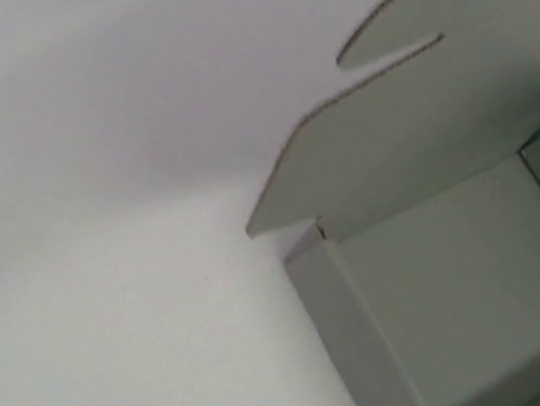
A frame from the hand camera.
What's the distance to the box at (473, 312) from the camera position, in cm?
The depth is 30.7 cm.
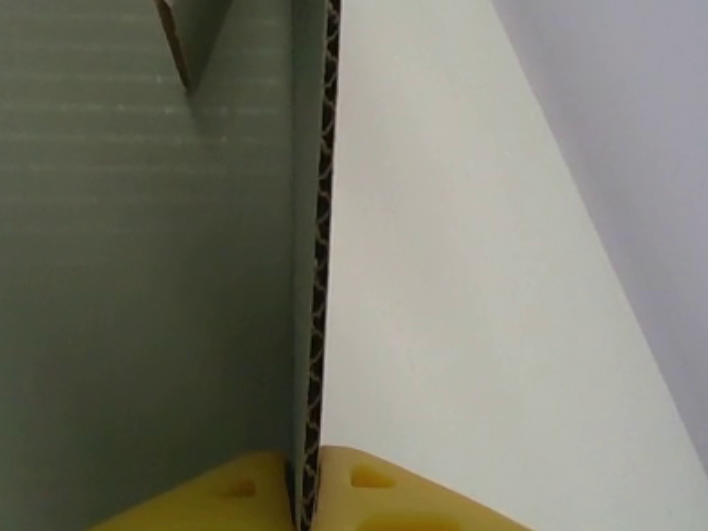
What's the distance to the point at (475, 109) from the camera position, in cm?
The depth is 37.6 cm.
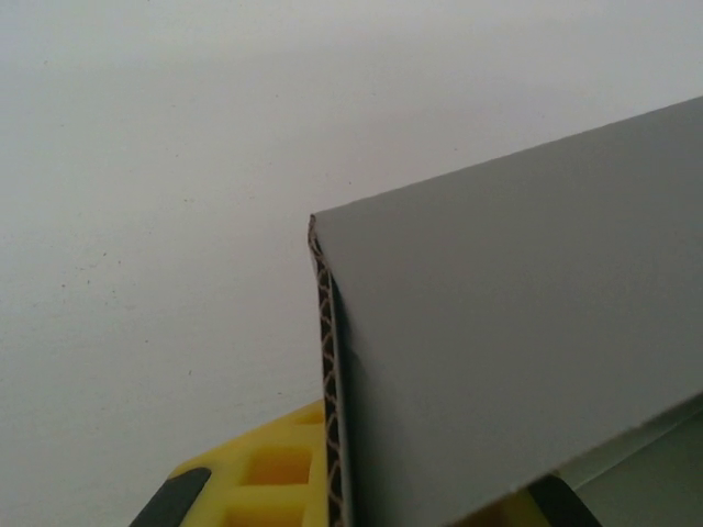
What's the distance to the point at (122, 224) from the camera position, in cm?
The depth is 18.0 cm.
